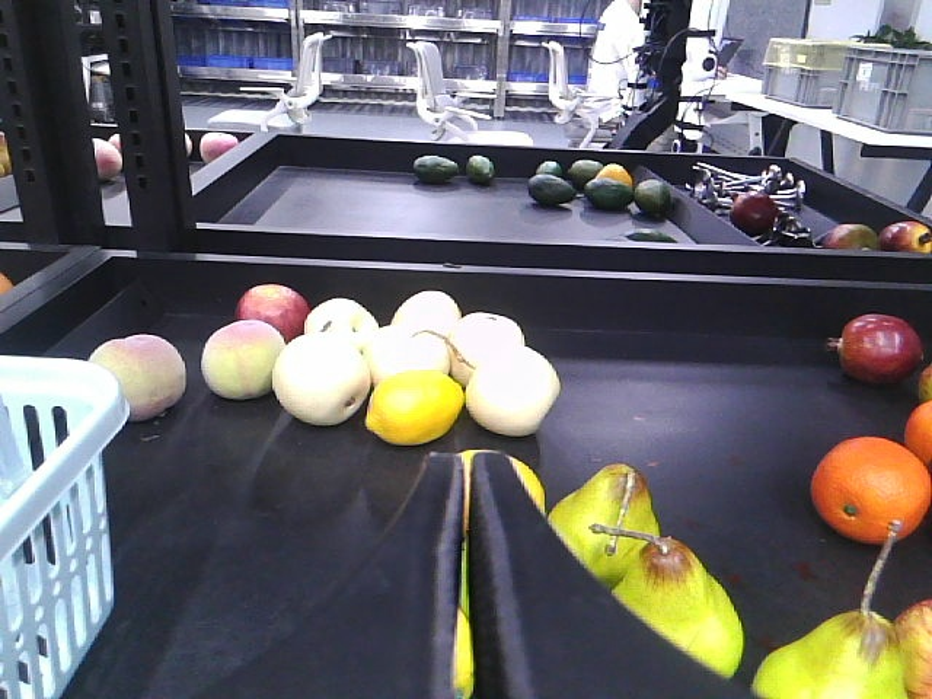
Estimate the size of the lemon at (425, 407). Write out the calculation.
True size: about 8.3 cm
Edges: (367, 407), (462, 407)
Size in pixels = 462 - 367 = 95 px
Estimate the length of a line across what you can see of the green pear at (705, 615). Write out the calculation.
True size: about 7.3 cm
Edges: (636, 561), (743, 645)
Size in pixels = sqrt((743 - 636)^2 + (645 - 561)^2) = 136 px
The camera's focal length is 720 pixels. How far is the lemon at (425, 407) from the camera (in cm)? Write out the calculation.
Distance from the camera = focal length * true size / size in pixels = 720 * 8.3 / 95 = 62.9 cm
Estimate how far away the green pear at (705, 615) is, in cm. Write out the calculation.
Distance from the camera = focal length * true size / size in pixels = 720 * 7.3 / 136 = 38.6 cm
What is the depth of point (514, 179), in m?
1.599
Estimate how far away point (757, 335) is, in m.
0.884
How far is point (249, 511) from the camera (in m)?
0.543
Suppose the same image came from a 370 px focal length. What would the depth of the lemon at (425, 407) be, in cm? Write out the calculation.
Distance from the camera = focal length * true size / size in pixels = 370 * 8.3 / 95 = 32.3 cm
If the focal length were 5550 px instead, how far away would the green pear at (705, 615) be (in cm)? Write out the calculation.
Distance from the camera = focal length * true size / size in pixels = 5550 * 7.3 / 136 = 297.9 cm
